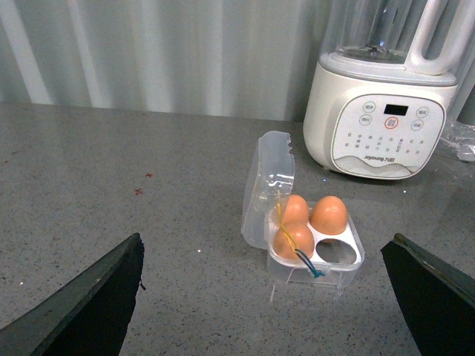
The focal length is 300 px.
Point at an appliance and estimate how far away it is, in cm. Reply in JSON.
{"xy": [383, 120], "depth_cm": 41.8}
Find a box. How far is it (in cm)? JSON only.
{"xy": [337, 259], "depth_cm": 31.6}
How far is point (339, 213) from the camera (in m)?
0.33
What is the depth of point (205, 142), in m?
0.60
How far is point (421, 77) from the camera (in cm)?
41.2
